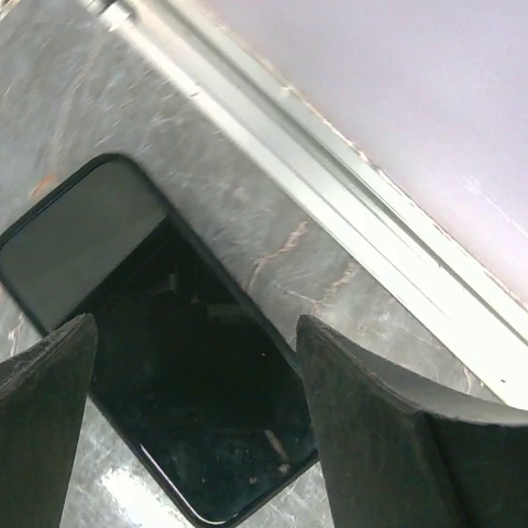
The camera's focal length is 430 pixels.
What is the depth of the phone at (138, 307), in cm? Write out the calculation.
Real size ~ 15.2 cm
Edges: (47, 194), (283, 487)
Size in the image = sqrt((283 - 47)**2 + (487 - 194)**2) = 376 px
Depth = focal length * real size / size in the image = 430 * 15.2 / 376 = 17.4 cm
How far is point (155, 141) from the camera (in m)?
0.19
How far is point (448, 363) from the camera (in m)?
0.18
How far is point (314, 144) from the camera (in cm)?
23.1
